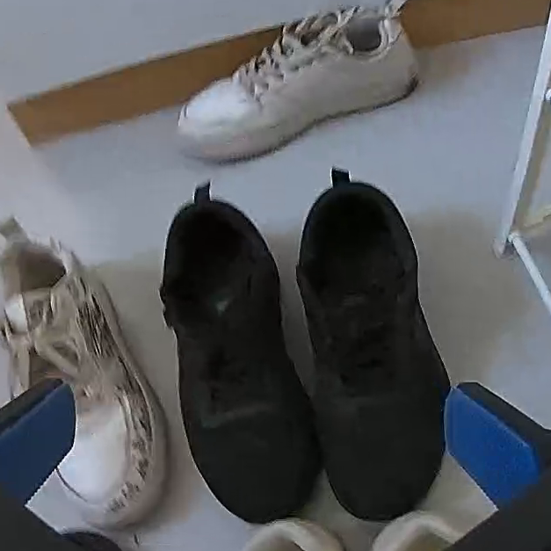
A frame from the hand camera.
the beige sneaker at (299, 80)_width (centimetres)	10.5
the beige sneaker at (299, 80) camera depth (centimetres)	68.1
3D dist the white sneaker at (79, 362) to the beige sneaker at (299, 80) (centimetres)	36.4
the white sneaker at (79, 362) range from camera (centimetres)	52.3
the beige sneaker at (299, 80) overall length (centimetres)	27.4
